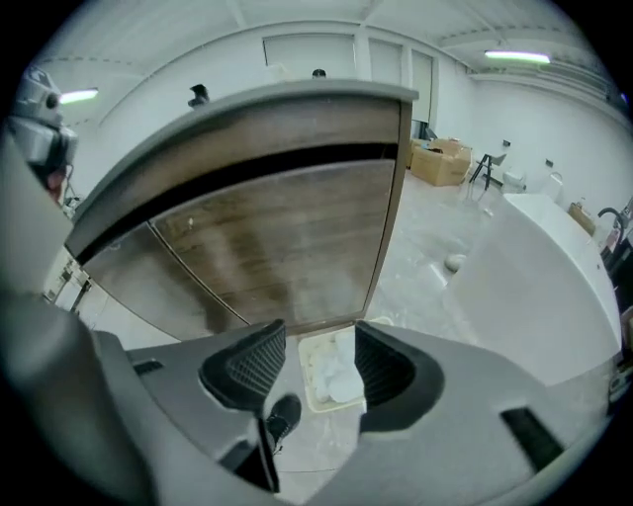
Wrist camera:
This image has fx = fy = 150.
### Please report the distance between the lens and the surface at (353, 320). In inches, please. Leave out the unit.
22.2

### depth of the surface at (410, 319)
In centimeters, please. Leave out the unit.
61.4

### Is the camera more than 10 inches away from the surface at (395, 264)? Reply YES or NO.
YES.

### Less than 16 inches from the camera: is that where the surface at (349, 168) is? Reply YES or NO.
YES.

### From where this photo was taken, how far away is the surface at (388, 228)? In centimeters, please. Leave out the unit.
25.9

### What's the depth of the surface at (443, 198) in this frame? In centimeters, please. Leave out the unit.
147.7

